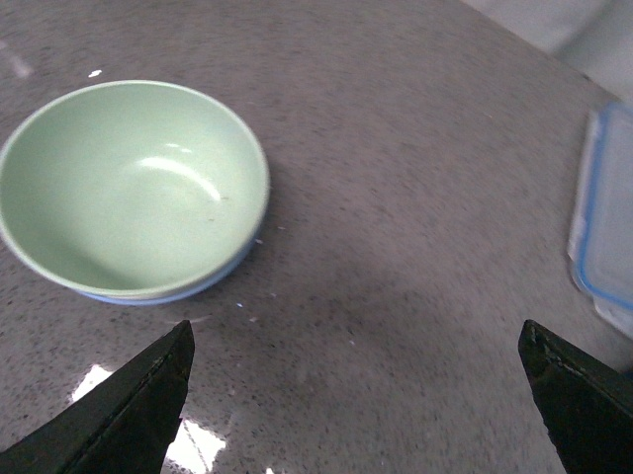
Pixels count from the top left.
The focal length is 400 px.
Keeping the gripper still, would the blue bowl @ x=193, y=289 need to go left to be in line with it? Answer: No
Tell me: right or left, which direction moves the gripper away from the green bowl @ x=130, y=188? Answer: Right
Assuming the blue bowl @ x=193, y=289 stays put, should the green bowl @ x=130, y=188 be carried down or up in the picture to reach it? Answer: Down
